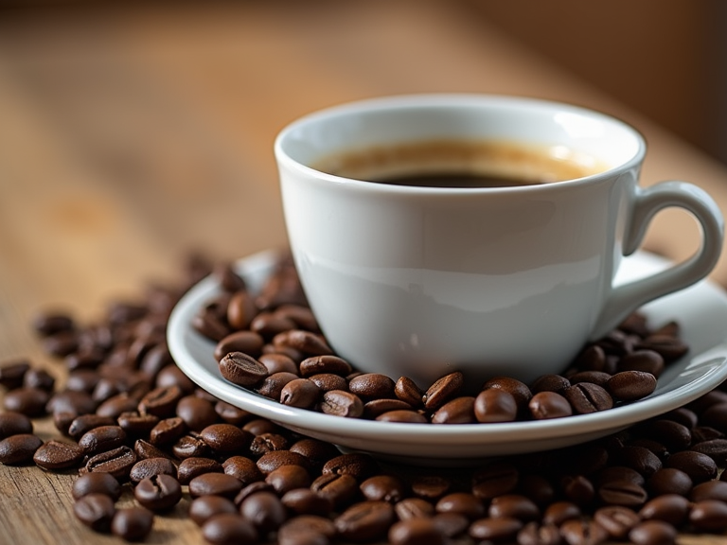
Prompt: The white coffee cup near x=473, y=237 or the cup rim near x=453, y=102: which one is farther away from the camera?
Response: My answer is the cup rim.

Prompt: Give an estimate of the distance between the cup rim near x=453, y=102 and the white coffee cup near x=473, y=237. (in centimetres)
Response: They're about 8.8 cm apart.

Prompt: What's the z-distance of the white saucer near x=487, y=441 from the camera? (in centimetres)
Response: About 34.6 cm.

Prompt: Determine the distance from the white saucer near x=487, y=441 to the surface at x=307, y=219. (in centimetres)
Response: The distance is about 7.2 cm.

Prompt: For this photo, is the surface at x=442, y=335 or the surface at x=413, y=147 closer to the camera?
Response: The surface at x=442, y=335, I think.

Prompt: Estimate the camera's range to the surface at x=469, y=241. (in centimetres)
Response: Looks like 36.0 cm.

